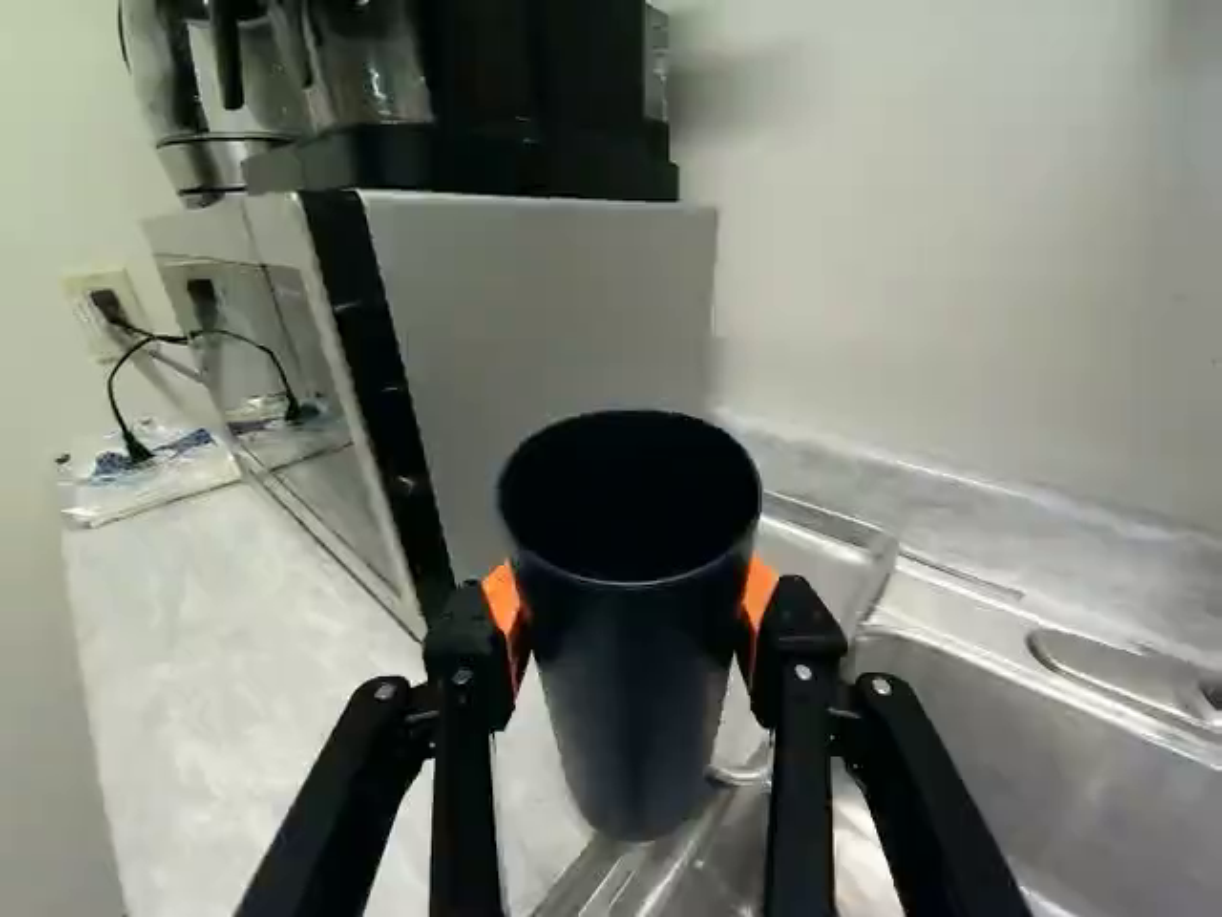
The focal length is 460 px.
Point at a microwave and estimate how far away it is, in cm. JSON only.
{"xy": [434, 325], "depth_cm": 25.8}
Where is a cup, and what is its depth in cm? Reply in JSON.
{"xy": [631, 507], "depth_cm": 17.6}
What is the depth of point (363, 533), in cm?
33.2
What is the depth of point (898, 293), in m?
0.43
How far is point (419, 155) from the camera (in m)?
0.26
